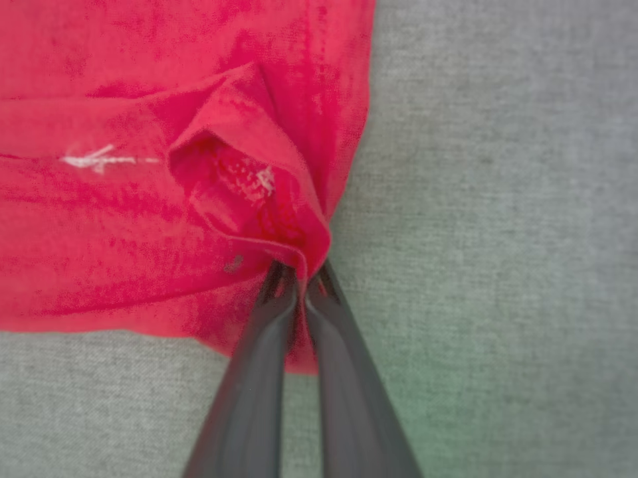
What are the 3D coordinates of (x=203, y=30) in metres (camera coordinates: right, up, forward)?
(-0.032, 0.058, 0.087)

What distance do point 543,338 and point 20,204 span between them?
159mm

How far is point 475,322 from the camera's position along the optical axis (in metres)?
0.099

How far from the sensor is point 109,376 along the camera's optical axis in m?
0.098

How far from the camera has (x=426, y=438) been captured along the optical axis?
10.3 cm

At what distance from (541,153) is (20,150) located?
5.86 inches

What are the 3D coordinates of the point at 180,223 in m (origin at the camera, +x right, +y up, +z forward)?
(-0.039, 0.004, 0.090)

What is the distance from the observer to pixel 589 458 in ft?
0.347

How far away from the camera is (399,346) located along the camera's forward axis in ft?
0.326

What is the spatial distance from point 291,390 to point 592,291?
0.094 metres

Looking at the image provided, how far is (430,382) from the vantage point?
101mm

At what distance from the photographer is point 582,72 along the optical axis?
9.4cm

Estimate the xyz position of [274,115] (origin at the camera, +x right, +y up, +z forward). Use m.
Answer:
(-0.012, 0.033, 0.087)

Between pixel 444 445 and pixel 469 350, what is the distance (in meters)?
0.032

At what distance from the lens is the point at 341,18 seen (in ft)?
0.282

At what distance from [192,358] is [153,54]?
0.295 ft

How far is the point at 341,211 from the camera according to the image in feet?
0.309
